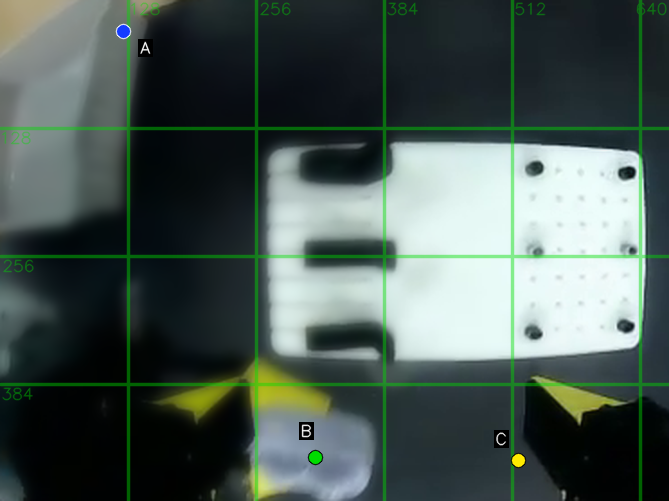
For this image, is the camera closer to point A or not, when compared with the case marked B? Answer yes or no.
No.
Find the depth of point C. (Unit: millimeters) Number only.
258
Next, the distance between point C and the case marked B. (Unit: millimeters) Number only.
229
